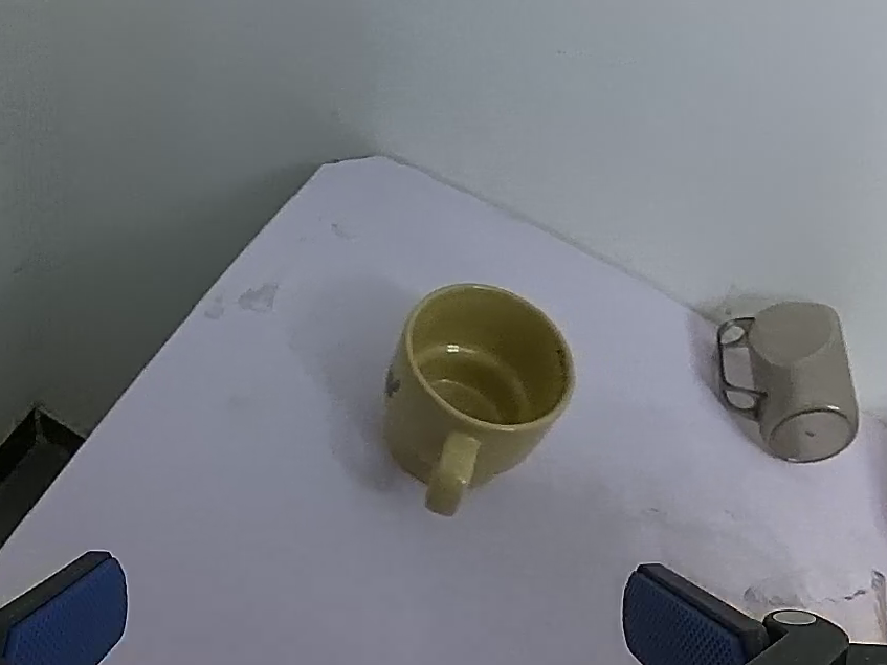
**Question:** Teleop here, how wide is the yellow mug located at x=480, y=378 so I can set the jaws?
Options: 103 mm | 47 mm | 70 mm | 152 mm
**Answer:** 103 mm

